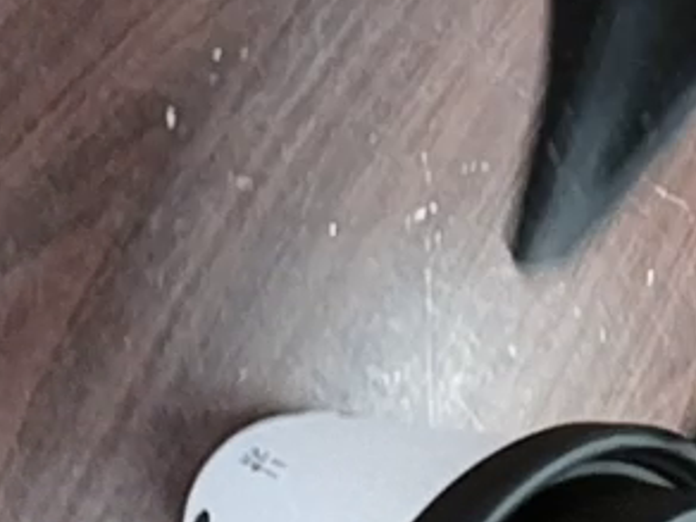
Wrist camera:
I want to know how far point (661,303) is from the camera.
26.3 cm
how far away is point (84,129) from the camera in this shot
19.2 cm
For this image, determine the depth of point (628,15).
9.4 cm
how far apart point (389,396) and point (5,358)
10.2 cm
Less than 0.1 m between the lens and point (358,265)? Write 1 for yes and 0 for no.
0
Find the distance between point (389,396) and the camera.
21.9 cm
